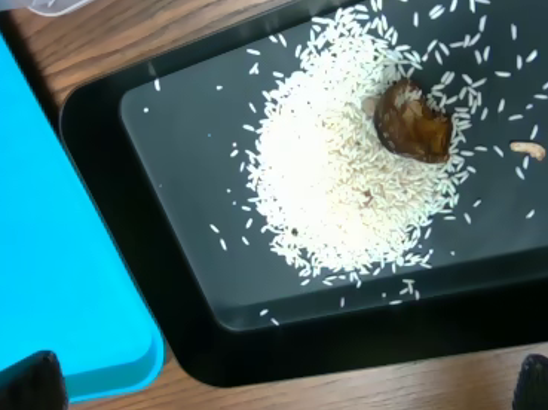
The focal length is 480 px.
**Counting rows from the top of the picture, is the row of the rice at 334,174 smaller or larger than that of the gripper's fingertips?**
Smaller.

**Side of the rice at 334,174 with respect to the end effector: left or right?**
Right.

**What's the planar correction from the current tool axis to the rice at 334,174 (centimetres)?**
2.5 centimetres right, 2.2 centimetres down.

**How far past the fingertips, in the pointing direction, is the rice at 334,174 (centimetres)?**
About 16.9 centimetres.

